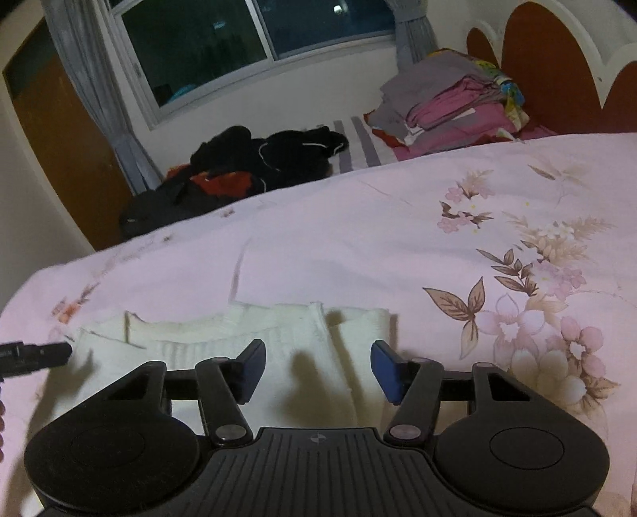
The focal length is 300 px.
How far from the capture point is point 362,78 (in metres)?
1.40

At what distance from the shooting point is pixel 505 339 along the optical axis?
166 millimetres

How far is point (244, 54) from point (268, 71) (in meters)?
0.19

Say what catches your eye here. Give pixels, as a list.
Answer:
- dark window (239, 44)

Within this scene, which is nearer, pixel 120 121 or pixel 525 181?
pixel 525 181

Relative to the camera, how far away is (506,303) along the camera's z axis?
0.18m

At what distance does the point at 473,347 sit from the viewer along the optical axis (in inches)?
6.80

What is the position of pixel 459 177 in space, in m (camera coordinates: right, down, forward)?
(0.160, -0.110, 0.296)

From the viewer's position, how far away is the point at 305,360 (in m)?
0.17

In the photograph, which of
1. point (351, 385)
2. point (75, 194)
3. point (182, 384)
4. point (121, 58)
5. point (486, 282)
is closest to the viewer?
point (182, 384)

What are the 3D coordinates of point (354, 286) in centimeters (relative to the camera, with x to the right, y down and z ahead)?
(2.9, 0.9, 23.4)

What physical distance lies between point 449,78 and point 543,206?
1027mm

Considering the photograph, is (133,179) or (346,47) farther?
(133,179)

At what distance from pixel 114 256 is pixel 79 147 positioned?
78.49 inches

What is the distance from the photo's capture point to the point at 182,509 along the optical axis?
0.03m

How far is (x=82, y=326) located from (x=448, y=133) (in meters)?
1.15

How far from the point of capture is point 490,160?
1.000 ft

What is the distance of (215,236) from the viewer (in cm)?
35.2
